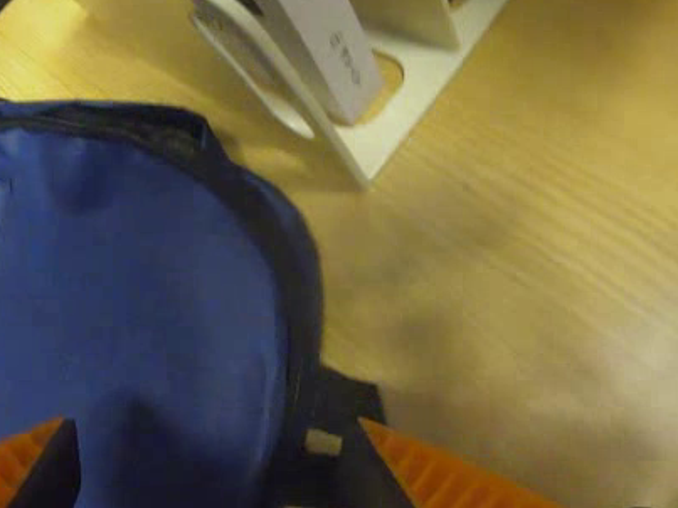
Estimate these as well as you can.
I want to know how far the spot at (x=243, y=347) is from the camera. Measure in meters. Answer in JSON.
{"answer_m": 0.205}
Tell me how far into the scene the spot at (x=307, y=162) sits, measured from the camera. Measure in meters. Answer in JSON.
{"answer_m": 0.269}
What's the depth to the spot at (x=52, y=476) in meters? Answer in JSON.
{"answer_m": 0.110}
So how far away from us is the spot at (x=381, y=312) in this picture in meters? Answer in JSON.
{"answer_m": 0.236}
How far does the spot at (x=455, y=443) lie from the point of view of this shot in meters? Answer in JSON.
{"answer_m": 0.209}
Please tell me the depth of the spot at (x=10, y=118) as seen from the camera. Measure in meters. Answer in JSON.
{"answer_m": 0.256}
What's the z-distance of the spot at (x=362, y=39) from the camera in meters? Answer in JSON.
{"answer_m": 0.229}
